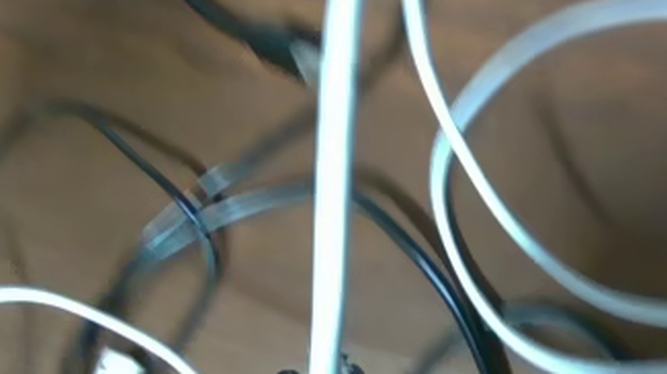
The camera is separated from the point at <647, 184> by 18 centimeters.
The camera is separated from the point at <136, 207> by 24 centimeters.
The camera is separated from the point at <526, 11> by 20 centimeters.
